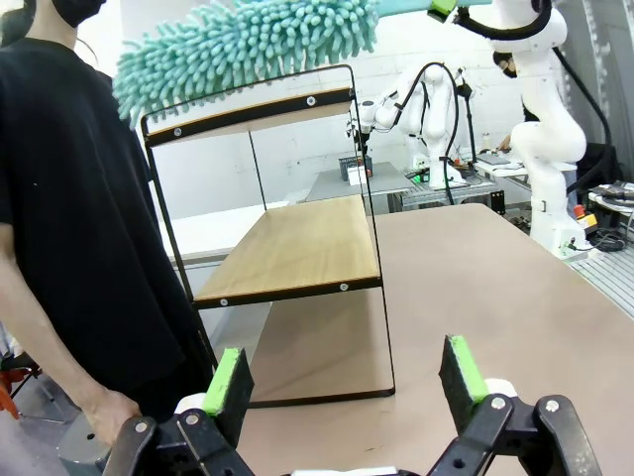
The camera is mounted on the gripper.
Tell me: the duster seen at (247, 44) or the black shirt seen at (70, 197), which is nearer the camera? duster
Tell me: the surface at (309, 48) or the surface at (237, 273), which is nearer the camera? surface at (309, 48)
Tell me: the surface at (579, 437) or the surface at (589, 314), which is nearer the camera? surface at (579, 437)
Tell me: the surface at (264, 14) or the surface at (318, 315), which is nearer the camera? surface at (264, 14)
